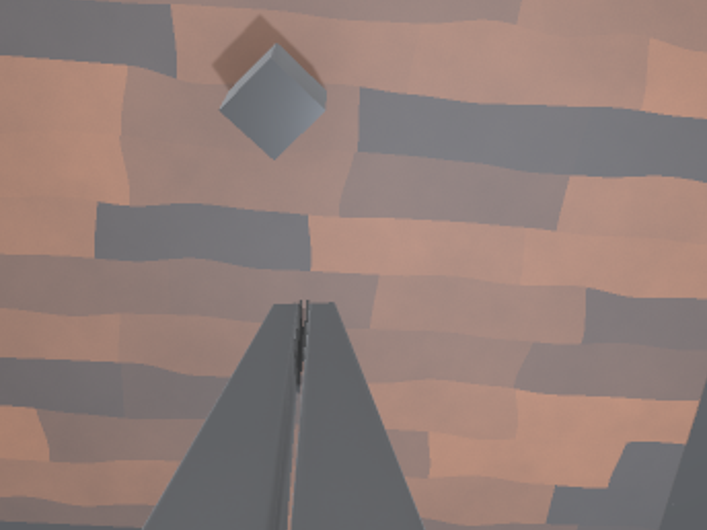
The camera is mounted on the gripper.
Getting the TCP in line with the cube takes 17 millimetres to the left and 12 millimetres up.
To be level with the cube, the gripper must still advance 129 millimetres.
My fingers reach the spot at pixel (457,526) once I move 71 millimetres to the right, 236 millimetres down and 157 millimetres forward.
